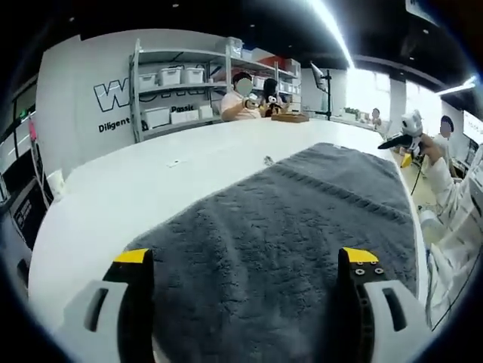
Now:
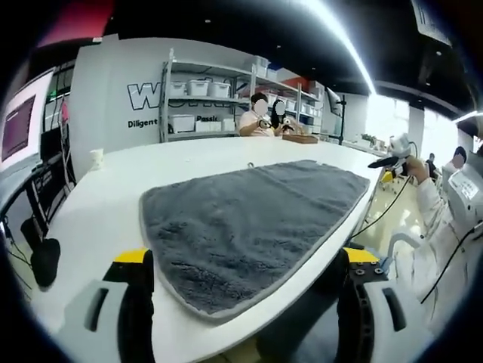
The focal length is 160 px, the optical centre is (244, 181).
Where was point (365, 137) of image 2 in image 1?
[348, 110]
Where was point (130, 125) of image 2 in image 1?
[101, 130]
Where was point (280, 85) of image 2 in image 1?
[256, 65]
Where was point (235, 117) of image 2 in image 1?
[211, 103]
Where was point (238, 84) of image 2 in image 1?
[212, 68]
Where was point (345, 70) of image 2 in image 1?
[323, 47]
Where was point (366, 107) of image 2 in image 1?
[345, 80]
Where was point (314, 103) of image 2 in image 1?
[291, 80]
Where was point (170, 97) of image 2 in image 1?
[141, 90]
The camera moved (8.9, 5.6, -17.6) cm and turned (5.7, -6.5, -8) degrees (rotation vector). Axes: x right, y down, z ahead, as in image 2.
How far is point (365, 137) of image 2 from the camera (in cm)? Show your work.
In image 1: (348, 110)
Lens distortion: too large to triangulate
Depth ≈ 301.0 cm
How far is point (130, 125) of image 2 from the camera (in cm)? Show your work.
In image 1: (101, 130)
Lens distortion: too large to triangulate
Depth ≈ 199.7 cm
